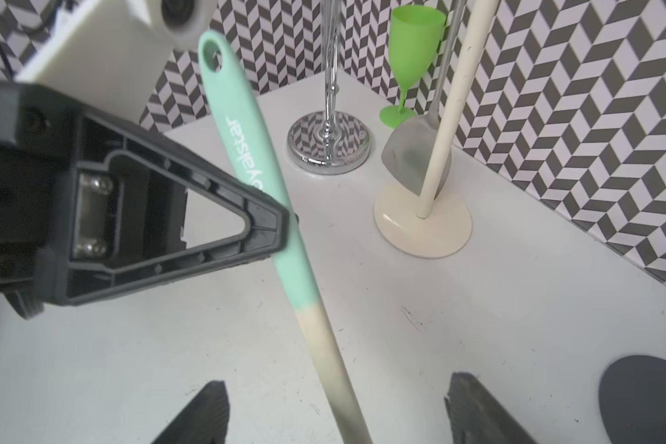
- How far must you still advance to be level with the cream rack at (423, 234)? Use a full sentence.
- The forward distance from the fingertips along the tool axis to the cream rack at (423, 234) is 31 cm.
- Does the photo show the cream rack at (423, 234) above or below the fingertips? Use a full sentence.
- The cream rack at (423, 234) appears above the fingertips in the photo.
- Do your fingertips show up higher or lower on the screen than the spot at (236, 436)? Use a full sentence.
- In the image, the fingertips appear higher than the spot at (236, 436).
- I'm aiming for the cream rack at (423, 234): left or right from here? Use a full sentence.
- Relative to my fingers, the cream rack at (423, 234) is on my right.
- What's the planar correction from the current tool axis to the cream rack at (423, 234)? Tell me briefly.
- Shift 15 cm to the right and 13 cm down.
